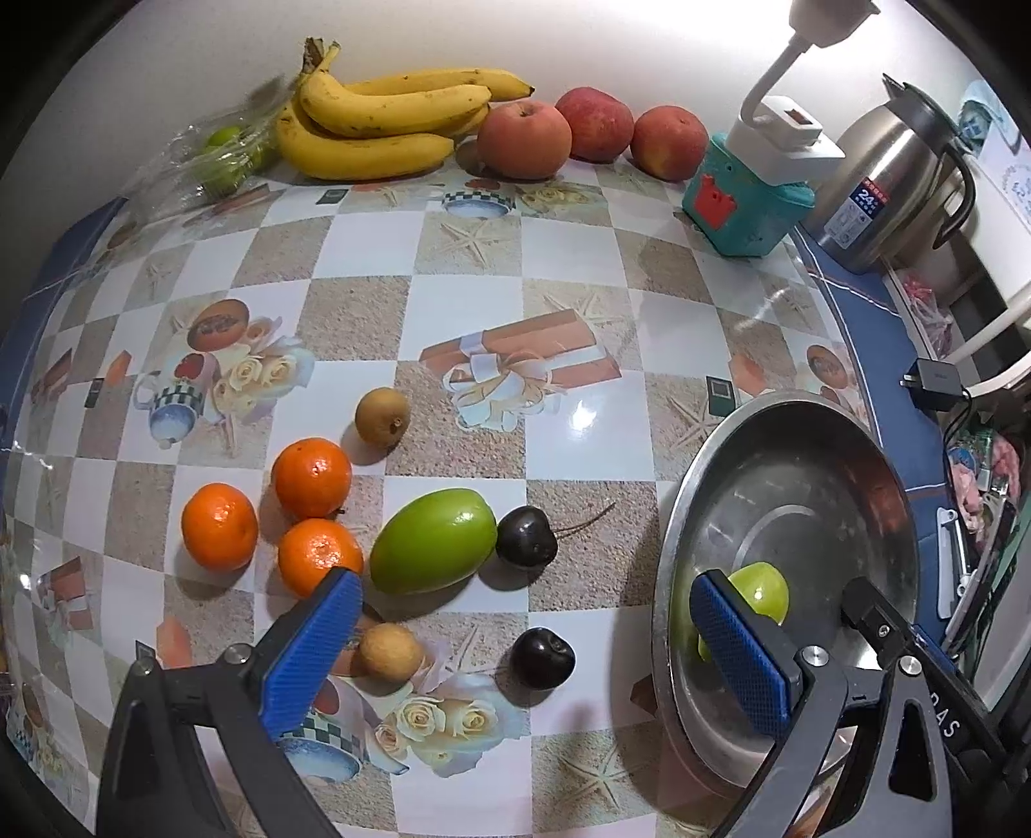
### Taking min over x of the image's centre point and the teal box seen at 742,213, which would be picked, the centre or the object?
the centre

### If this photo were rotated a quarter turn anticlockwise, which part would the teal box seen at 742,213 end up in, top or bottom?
top

